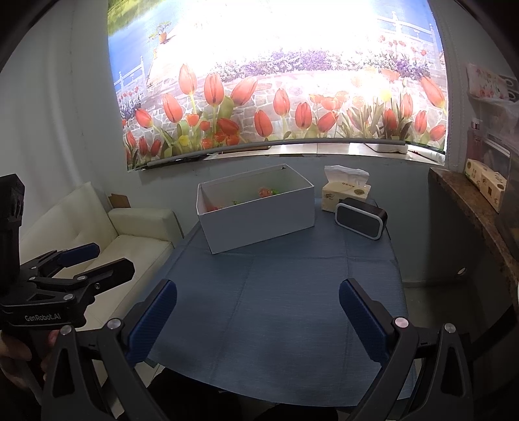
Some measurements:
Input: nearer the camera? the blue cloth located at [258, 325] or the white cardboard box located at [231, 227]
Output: blue cloth
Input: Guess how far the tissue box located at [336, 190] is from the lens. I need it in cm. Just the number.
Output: 52.2
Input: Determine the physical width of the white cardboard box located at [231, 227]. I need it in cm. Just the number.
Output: 28.1
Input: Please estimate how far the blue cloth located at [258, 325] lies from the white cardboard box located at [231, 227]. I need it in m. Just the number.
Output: 0.235
